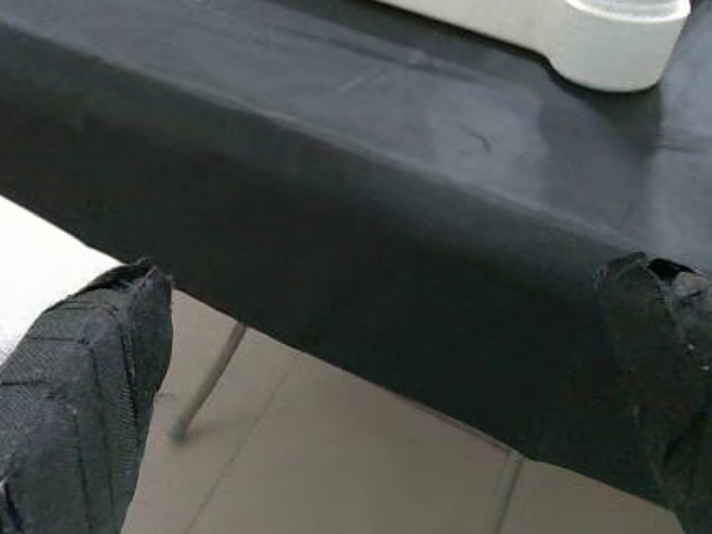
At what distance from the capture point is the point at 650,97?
289 millimetres

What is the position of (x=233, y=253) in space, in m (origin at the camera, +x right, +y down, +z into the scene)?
(-0.053, -0.006, 0.283)

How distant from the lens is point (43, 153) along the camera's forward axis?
326 millimetres

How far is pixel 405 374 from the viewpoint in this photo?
0.864 ft

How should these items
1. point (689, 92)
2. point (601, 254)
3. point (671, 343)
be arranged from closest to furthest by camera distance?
1. point (671, 343)
2. point (601, 254)
3. point (689, 92)

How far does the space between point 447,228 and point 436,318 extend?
0.036 m

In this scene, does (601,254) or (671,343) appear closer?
(671,343)

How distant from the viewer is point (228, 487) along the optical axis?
2.863ft

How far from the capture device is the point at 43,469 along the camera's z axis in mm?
65

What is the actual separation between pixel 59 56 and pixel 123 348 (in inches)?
10.47

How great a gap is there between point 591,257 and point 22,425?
7.26 inches

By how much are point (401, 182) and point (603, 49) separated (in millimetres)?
113

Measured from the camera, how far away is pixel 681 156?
256 mm

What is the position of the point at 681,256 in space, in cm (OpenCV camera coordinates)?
(10.2, -0.4, 21.0)

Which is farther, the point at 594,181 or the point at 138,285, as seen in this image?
the point at 594,181

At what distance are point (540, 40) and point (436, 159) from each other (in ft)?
0.338

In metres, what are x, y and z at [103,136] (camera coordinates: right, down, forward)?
(-0.116, -0.060, 0.295)

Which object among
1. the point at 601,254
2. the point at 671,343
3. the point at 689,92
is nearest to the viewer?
the point at 671,343

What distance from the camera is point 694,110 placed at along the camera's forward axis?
28.3cm

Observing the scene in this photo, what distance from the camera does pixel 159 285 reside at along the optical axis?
10.0cm

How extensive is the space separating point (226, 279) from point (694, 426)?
0.231 metres

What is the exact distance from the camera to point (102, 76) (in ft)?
0.948

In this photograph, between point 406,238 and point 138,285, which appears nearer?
point 138,285
